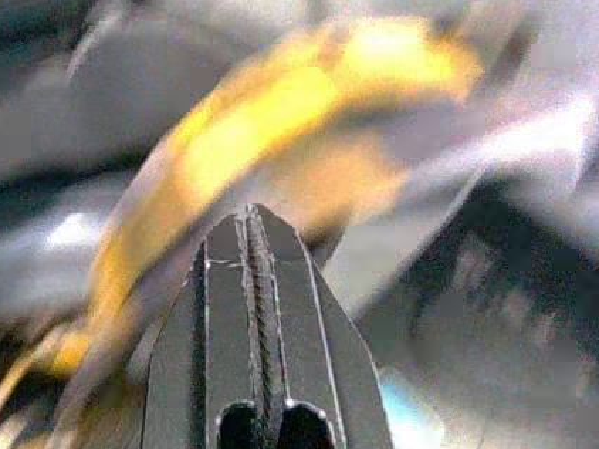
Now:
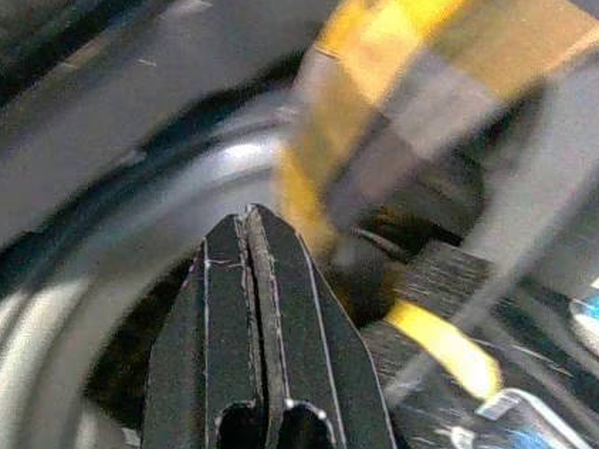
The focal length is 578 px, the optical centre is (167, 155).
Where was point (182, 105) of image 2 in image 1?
[23, 162]
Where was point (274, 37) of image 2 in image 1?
[129, 122]
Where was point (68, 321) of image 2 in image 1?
out of view
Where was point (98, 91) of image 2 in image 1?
out of view
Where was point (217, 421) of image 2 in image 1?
on the gripper
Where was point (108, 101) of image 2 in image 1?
out of view
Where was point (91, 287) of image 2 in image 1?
out of view
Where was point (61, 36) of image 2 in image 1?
out of view
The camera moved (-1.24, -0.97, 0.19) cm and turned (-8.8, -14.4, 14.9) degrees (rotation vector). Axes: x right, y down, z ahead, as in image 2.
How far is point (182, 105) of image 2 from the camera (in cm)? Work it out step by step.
Match in image 1: (23, 162)
Lens distortion: small
With the camera's turn undone = (23, 162) rotated by (8.8, 14.4, -14.9) degrees = (164, 92)
Parallax in x = 164 - 182 = -18 px
Pixels from centre = 164 - 167 = -3 px
Depth = (focal length * move right - pixels from centre * move ahead) / parallax = (578 * (-1.24) - (-3) * 0.19) / (-18) = (-716.72 - (-0.57)) / (-18) = -716.15 / (-18) = 39.8 cm
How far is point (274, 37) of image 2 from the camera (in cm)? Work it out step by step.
Match in image 1: (129, 122)
Lens distortion: small
With the camera's turn undone = (129, 122) rotated by (8.8, 14.4, -14.9) degrees = (255, 23)
Parallax in x = 255 - 274 = -19 px
Pixels from centre = 255 - 167 = 88 px
Depth = (focal length * move right - pixels from centre * move ahead) / parallax = (578 * (-1.24) - 88 * 0.19) / (-19) = (-716.72 - 16.72) / (-19) = -733.44 / (-19) = 38.6 cm
